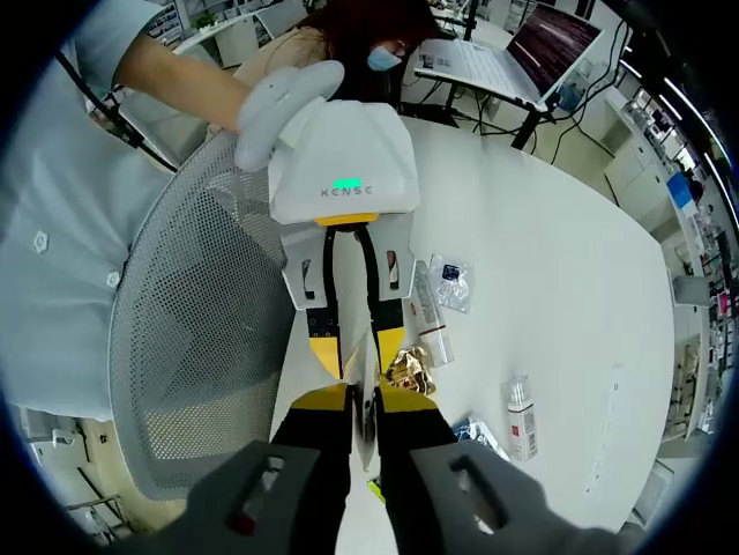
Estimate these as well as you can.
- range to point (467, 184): 36 centimeters
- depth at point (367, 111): 9 centimeters
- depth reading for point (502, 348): 27 centimeters
